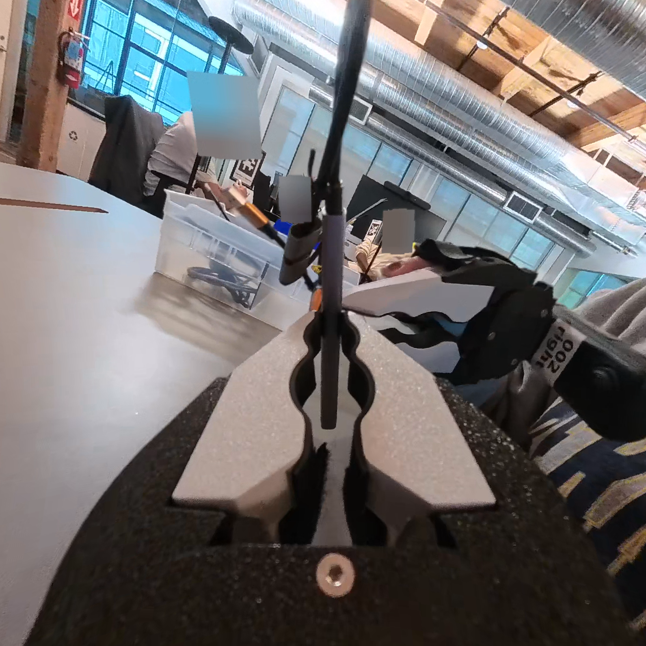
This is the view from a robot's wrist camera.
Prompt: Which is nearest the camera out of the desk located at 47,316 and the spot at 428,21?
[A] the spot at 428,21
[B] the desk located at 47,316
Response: B

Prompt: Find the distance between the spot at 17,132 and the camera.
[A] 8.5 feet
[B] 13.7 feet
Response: B

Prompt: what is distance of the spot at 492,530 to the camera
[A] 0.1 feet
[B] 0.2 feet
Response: B

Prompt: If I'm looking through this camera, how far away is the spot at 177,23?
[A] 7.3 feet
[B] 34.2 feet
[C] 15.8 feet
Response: C

